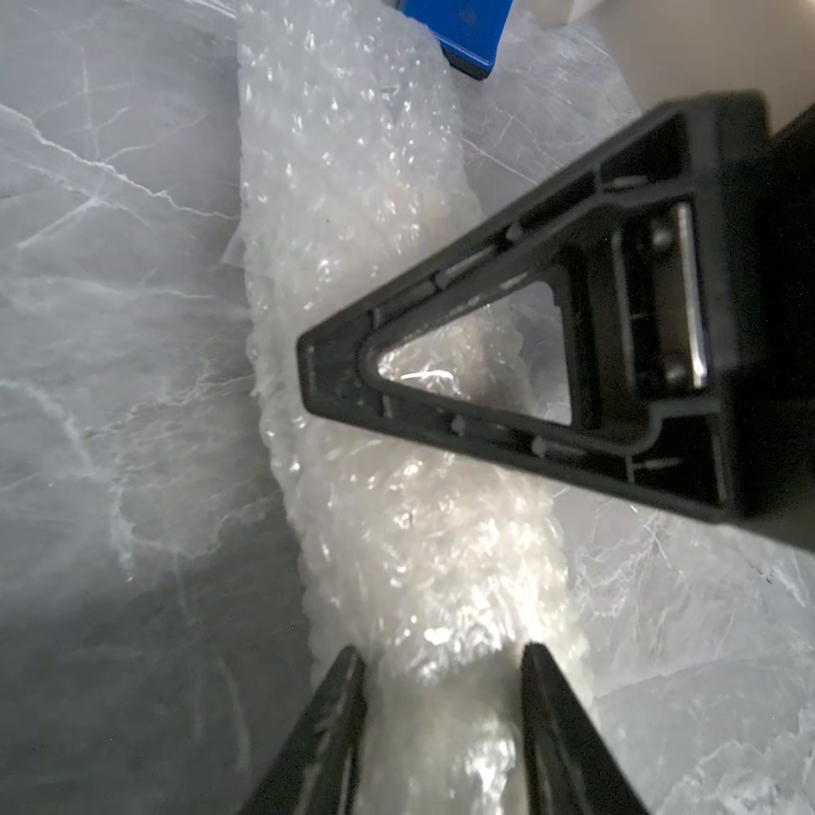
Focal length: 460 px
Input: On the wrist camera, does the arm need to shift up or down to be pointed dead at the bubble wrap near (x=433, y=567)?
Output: up
